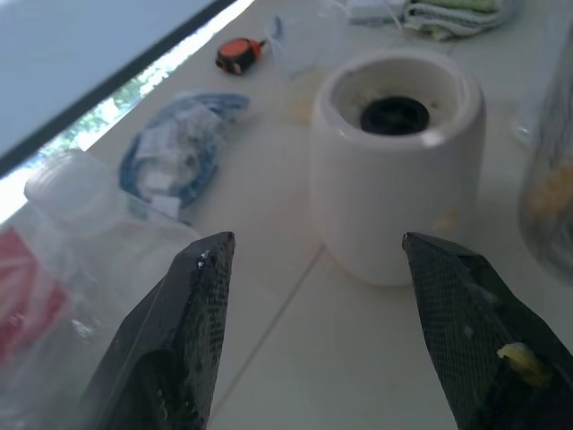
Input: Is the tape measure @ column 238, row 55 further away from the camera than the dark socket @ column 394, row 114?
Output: yes
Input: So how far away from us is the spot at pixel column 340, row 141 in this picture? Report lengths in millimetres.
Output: 217 mm
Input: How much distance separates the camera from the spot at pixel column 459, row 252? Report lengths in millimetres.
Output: 79 mm
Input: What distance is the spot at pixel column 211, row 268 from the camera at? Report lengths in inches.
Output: 3.0 in
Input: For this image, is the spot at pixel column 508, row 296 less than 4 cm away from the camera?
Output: no
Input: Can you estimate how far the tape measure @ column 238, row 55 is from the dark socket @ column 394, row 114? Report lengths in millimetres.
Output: 350 mm
